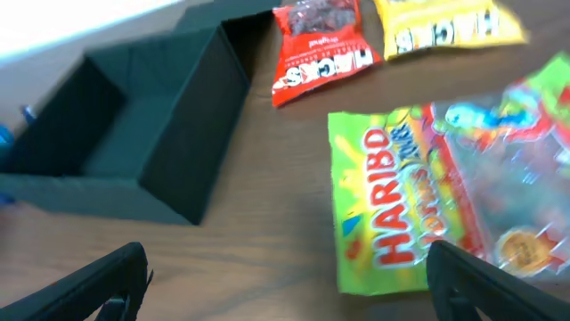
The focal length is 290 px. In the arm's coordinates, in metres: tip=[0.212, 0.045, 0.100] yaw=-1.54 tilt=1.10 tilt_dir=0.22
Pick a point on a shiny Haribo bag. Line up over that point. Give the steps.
Shiny Haribo bag: pixel (414, 201)
Where the gripper would land: (344, 317)
Offset right in the picture ≈ 0.056 m
Offset up in the picture ≈ 0.061 m
Picture right, in the arm's axes = (cos(yaw), sin(yaw)) = (cos(-1.54), sin(-1.54)) = (0.031, -1.000)
Picture up, in the arm's axes = (-sin(yaw), cos(yaw)) = (1.000, 0.031)
Move = offset right × picture right + offset up × picture up = 0.056 × (0.031, -1.000) + 0.061 × (1.000, 0.031) = (0.063, -0.054) m
New position = tip + move = (0.212, 0.045) + (0.063, -0.054) = (0.275, -0.009) m
Distance to move = √(0.063² + (-0.054)²) = 0.083 m
Lined up before moving (within 0.02 m)? 0.083 ≥ 0.02, so no
